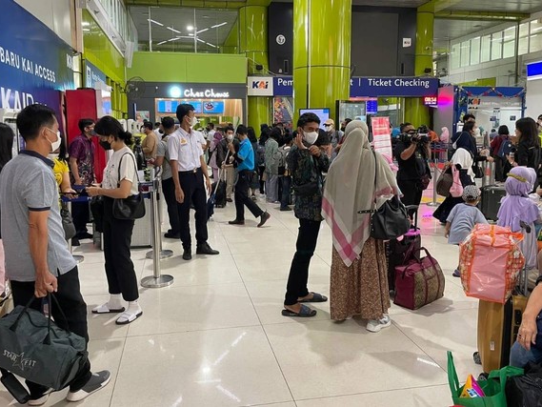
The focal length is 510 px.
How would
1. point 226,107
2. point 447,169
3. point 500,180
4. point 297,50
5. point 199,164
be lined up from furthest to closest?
1. point 226,107
2. point 297,50
3. point 500,180
4. point 447,169
5. point 199,164

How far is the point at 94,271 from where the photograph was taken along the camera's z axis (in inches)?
204

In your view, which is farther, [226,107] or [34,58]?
[226,107]

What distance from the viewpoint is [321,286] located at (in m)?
4.66

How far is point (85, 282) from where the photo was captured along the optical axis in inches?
189

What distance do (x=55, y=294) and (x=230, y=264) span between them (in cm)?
290

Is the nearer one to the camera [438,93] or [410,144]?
[410,144]

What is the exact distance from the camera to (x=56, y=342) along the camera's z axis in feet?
7.74

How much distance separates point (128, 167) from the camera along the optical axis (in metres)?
3.54

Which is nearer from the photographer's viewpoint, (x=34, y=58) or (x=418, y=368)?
(x=418, y=368)

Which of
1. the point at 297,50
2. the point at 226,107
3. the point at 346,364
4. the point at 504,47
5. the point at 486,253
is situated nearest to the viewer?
the point at 486,253

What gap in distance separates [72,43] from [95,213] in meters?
5.41

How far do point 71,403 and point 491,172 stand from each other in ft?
28.8

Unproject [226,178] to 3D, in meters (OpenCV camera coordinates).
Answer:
(-0.84, -0.47, 9.59)

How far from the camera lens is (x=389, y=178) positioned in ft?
11.4

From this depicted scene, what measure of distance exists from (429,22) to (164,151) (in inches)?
675

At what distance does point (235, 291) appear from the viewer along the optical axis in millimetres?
4506

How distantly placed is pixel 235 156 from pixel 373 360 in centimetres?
511

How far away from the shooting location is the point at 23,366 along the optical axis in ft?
7.42

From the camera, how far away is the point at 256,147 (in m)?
10.1

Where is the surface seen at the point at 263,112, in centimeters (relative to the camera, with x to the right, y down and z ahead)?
(-26, -314, 1769)

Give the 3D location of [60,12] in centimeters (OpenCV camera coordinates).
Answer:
(-309, -280, 745)

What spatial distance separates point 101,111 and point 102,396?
5.03 meters
